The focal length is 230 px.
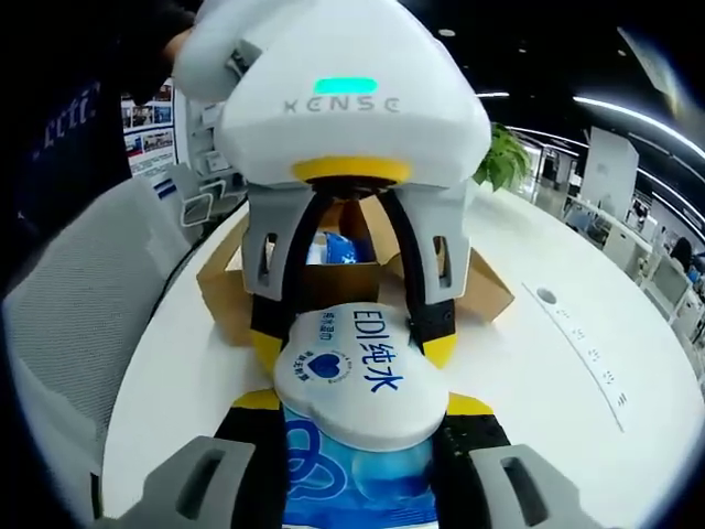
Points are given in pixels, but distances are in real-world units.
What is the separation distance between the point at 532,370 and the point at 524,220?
1.992 ft

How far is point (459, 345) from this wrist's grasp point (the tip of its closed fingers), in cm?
13.0

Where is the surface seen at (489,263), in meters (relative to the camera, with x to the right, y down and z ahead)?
(0.218, -0.034, 0.360)

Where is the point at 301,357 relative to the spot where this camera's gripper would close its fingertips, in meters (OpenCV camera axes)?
(-0.039, -0.022, -0.029)

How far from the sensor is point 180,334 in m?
0.21

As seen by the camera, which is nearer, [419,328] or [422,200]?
[422,200]

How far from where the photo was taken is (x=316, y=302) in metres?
0.18

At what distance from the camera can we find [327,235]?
27.6 cm

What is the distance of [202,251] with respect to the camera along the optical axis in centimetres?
37.4

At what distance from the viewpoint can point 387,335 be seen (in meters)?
0.12

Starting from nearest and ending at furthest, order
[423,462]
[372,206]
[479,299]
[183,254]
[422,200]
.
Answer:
[423,462] → [422,200] → [479,299] → [372,206] → [183,254]

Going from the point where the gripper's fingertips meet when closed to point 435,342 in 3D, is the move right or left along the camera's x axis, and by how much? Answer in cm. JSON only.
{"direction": "right", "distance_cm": 2.8}

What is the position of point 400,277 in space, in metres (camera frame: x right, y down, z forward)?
(0.029, -0.005, 0.178)

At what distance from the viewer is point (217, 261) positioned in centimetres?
19.2

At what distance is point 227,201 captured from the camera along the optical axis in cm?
190.9

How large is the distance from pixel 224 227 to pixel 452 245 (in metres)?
0.53

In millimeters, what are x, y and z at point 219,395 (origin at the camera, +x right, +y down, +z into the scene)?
(-129, 100, 163)

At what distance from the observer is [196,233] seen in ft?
6.15

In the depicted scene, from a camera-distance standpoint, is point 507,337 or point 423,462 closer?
point 423,462

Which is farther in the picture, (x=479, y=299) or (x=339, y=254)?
(x=339, y=254)

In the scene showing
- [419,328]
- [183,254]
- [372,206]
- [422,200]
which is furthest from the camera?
[183,254]

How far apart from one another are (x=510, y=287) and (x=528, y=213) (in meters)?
0.61

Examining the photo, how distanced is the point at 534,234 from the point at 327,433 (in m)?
0.68

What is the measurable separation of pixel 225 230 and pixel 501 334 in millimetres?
549

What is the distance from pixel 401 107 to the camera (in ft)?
0.10

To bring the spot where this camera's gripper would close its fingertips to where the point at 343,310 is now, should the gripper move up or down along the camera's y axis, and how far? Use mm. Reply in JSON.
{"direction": "up", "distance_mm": 41}
